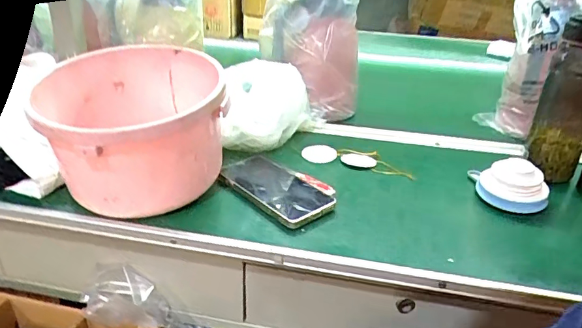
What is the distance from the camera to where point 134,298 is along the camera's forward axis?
592 millimetres

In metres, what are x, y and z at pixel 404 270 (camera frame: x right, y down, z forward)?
(0.118, 0.110, 0.472)

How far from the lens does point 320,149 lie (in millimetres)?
730

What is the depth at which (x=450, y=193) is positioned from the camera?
64.5cm

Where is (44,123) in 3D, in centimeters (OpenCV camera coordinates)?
(-24.6, -4.0, 45.5)

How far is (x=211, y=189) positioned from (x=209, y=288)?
12.8cm

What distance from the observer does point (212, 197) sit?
1.936 feet

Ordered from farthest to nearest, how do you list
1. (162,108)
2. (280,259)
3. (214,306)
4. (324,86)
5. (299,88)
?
1. (324,86)
2. (299,88)
3. (162,108)
4. (214,306)
5. (280,259)

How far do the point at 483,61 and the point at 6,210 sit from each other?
1.377m

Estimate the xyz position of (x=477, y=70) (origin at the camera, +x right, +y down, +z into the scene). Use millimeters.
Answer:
(588, -292, 1432)

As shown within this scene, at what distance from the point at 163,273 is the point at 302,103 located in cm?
36.3

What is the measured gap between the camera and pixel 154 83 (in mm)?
654

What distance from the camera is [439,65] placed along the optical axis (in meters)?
1.406

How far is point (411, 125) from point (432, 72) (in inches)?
7.65

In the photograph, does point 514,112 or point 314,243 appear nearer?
point 314,243

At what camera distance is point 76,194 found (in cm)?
54.9

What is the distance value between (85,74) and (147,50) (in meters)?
0.086

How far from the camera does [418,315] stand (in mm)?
533

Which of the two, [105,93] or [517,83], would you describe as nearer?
[105,93]

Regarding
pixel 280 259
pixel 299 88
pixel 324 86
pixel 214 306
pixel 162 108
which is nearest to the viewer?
pixel 280 259

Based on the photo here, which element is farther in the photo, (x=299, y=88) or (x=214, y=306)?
(x=299, y=88)

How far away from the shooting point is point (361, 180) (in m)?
0.658

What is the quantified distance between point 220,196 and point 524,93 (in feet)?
1.742
